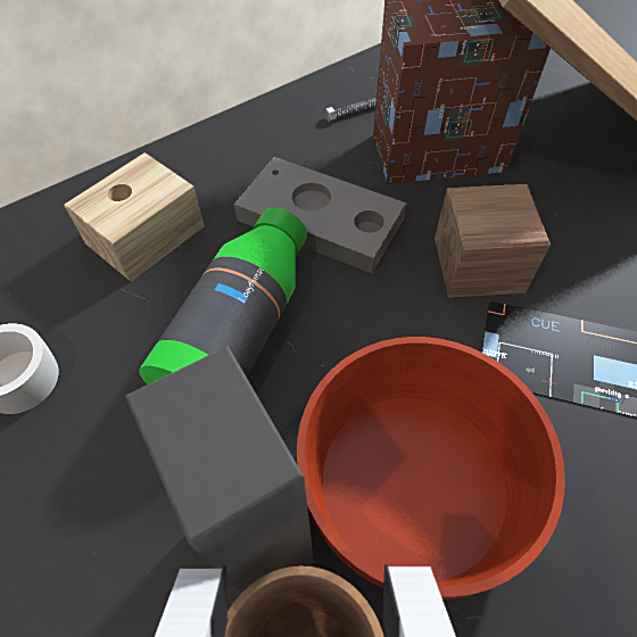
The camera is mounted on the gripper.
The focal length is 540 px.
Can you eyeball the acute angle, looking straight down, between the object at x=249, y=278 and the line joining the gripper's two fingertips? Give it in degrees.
67

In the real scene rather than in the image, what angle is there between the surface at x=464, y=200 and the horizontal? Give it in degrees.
0

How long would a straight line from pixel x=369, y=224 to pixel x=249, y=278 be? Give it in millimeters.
108

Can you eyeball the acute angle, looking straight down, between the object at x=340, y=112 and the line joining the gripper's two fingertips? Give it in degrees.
23

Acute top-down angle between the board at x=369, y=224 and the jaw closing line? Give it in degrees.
28

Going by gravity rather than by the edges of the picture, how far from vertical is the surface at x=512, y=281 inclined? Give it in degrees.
0

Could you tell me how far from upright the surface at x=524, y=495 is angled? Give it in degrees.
12

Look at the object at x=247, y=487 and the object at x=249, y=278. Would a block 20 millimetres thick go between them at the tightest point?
yep

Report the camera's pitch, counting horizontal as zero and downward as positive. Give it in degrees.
57

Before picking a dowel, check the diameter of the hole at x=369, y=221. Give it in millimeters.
19

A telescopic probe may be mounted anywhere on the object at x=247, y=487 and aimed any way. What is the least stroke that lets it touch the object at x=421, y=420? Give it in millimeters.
5

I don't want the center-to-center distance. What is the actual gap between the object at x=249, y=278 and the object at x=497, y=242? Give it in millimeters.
81

